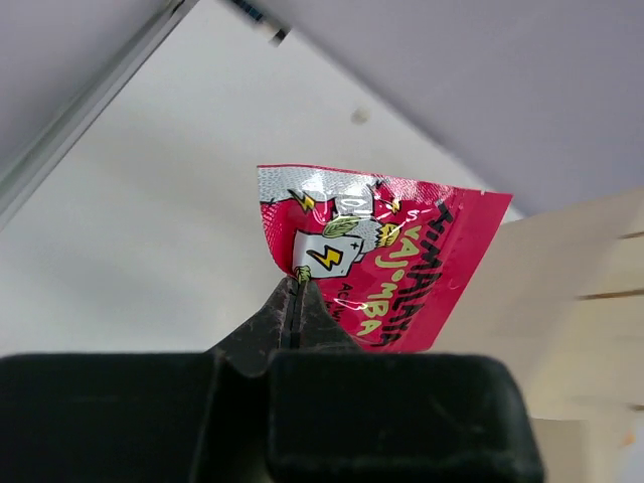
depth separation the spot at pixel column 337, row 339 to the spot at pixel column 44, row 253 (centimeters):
29.4
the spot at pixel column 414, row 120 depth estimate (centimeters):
63.9
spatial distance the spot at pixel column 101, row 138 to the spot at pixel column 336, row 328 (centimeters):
42.9
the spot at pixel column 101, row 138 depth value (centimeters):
42.6
